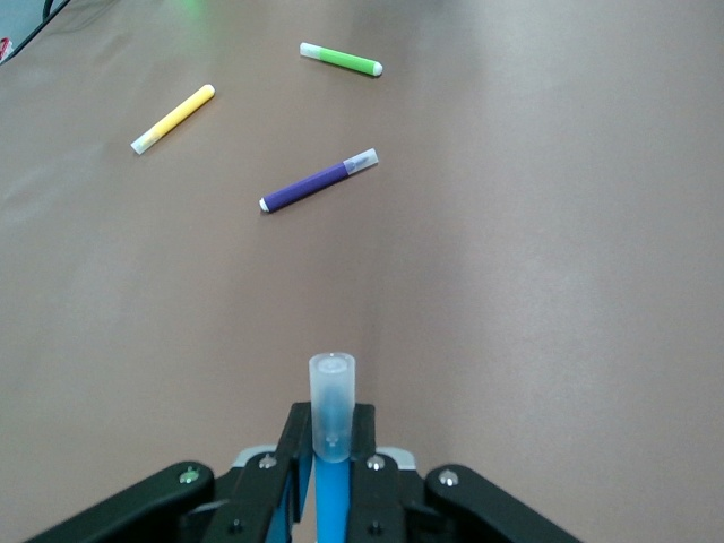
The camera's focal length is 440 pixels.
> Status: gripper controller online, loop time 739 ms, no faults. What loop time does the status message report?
739 ms
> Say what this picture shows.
A black gripper holds a bright blue marker above a brownish surface where green, yellow and purple markers are lying.
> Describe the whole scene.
The view looks down on a plain brownish surface with a yellow, a green and a purple marker scattered across its far part. In the foreground, a black gripper holds a blue marker upright with its translucent cap on top. Part of another object with a dark edge and a bit of red shows in the top left corner.
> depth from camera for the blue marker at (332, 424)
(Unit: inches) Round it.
The camera is 6 inches from the blue marker at (332, 424).
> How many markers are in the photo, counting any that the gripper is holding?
There are four markers.
